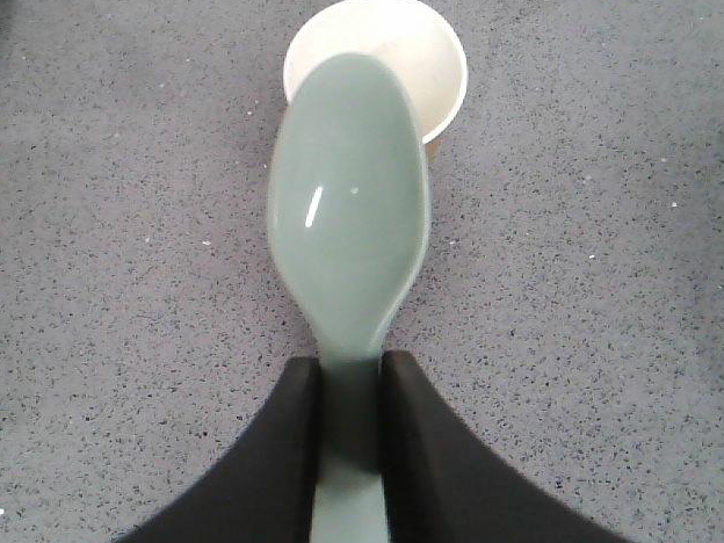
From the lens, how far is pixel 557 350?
358 mm

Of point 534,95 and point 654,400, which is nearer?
point 654,400

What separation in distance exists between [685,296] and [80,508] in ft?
1.260

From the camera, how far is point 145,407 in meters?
0.350

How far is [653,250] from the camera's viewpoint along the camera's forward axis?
0.377 meters

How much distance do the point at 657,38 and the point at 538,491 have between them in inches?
17.68

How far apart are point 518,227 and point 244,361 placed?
0.197 metres

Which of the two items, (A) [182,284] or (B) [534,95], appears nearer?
(A) [182,284]

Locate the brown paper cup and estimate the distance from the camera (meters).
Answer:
(435, 58), 0.293 meters

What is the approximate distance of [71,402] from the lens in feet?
1.151

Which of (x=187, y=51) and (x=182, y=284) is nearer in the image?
(x=182, y=284)

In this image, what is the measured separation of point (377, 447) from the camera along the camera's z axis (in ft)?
0.385

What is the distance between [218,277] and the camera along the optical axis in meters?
0.375

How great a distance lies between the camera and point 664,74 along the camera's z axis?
41.6 centimetres

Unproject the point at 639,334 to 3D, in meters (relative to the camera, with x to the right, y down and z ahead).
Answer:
(0.170, 0.038, 0.361)

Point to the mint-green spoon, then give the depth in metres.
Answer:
(347,216), 0.135 metres

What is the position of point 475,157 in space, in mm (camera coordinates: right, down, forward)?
(79, -80, 399)

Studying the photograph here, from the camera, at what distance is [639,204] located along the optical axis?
0.387 metres

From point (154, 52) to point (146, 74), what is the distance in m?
0.020
